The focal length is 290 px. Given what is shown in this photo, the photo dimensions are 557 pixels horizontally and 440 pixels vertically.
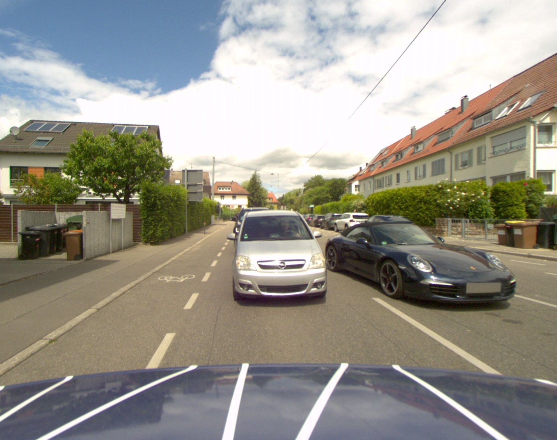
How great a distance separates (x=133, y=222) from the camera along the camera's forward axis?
13.2m

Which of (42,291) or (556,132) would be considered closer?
(42,291)

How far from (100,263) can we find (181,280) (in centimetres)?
380

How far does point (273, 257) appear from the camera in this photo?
195 inches

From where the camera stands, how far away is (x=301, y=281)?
185 inches

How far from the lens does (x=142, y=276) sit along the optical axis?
757cm

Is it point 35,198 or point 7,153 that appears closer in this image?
point 35,198

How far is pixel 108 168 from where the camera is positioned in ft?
42.4

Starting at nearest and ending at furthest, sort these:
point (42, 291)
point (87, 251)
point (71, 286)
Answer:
point (42, 291), point (71, 286), point (87, 251)

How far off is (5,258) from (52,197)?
33.1 feet

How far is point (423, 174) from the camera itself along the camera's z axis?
3560 cm

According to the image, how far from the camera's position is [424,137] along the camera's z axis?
40972 mm

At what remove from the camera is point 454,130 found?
1221 inches

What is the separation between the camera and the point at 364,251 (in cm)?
610

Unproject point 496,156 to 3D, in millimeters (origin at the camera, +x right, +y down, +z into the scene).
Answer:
(15284, -4533, 22961)

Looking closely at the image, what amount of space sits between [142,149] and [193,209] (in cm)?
925

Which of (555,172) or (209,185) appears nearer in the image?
(555,172)

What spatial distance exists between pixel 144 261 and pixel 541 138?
24.3 metres

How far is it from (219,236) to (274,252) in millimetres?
16347

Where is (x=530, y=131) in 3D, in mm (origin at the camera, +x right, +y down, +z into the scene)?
(15369, -5508, 20141)

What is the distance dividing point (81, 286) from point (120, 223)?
218 inches

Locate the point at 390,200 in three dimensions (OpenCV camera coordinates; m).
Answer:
(8.50, -1.54, 24.16)

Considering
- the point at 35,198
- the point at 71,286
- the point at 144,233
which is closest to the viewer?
the point at 71,286
